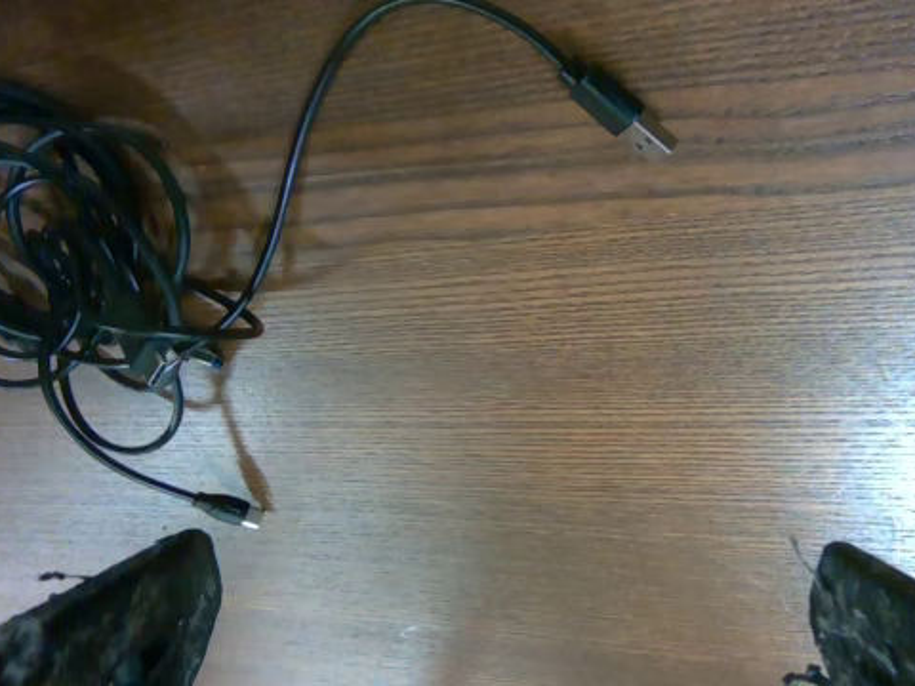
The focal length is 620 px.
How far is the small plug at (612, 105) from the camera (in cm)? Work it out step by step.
True span ≈ 3.5 cm
Edges: (570, 71), (670, 153)
Span in the image = sqrt((670 - 570)^2 + (153 - 71)^2) = 129 px
Depth = focal length * true span / span in the image = 620 * 3.5 / 129 = 16.8 cm
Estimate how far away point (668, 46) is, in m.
0.159
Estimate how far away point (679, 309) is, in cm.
18.7
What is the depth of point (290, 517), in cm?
26.6
